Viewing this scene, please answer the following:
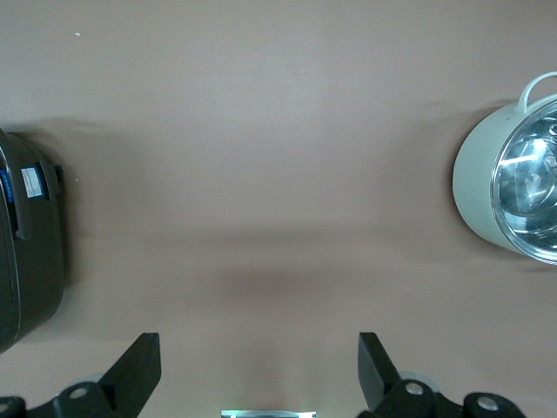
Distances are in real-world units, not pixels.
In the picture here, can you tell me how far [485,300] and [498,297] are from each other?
25mm

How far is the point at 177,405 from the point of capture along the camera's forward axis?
27.01 inches

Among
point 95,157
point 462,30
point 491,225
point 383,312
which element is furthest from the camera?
point 383,312

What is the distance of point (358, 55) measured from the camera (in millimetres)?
558

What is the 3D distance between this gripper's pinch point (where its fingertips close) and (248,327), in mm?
515

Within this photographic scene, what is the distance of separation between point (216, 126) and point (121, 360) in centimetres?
50.6

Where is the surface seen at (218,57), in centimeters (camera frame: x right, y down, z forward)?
(-10.5, -26.2, 56.4)

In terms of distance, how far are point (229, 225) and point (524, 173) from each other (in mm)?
501

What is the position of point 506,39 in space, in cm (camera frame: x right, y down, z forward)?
(37.1, -28.4, 54.9)

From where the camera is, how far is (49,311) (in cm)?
57.3

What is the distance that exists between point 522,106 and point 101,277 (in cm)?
74.7

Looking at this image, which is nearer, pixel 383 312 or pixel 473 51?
pixel 473 51

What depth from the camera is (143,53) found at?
22.25 inches

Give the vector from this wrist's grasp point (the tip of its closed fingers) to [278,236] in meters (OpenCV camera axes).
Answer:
(0.006, -0.019, 0.451)

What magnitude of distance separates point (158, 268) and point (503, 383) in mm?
710

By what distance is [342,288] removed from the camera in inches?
24.89

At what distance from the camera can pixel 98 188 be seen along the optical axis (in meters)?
0.609

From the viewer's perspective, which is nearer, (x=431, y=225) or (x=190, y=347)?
(x=431, y=225)

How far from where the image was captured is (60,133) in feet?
1.944

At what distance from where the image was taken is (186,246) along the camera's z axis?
0.624m

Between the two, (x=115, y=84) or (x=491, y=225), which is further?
(x=115, y=84)

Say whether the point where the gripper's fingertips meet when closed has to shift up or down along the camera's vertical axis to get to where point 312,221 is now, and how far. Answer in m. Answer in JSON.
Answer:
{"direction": "up", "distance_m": 0.046}

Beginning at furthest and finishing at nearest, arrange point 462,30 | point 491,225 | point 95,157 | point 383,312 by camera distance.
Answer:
1. point 383,312
2. point 95,157
3. point 462,30
4. point 491,225

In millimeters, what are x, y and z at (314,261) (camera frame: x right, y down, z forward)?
(62, 90, 624)

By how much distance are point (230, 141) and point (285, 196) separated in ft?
0.445

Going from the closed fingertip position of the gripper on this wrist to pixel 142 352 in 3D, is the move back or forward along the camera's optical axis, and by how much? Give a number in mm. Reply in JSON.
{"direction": "back", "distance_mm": 30}

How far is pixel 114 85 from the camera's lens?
57.6 centimetres
